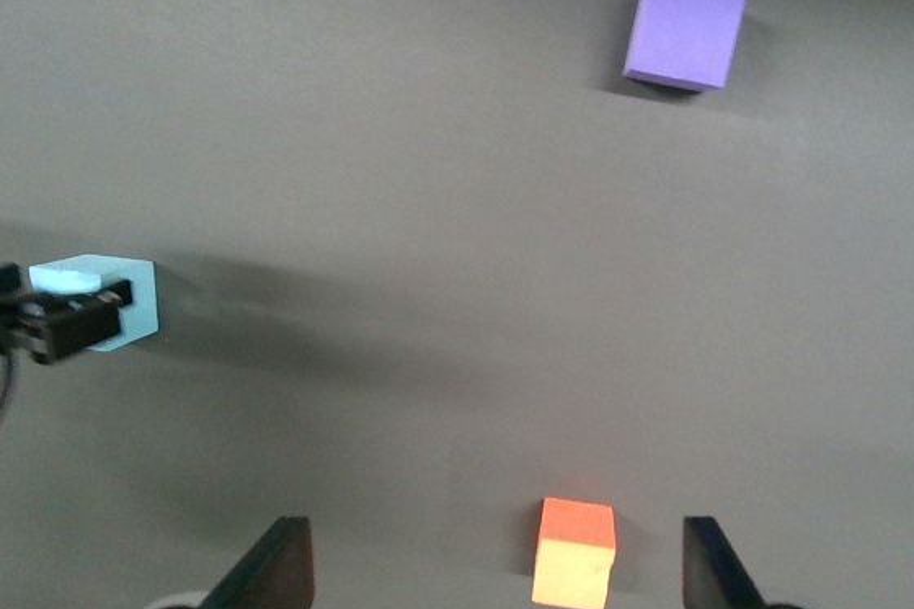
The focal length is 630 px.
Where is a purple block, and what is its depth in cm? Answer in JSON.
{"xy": [687, 30], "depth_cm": 39.9}
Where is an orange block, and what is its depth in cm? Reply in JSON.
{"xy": [572, 555], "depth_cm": 50.8}
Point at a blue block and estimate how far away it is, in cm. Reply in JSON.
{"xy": [144, 301], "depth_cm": 51.9}
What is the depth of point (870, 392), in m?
0.514
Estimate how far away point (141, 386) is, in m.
0.561
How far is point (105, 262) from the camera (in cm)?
51.0
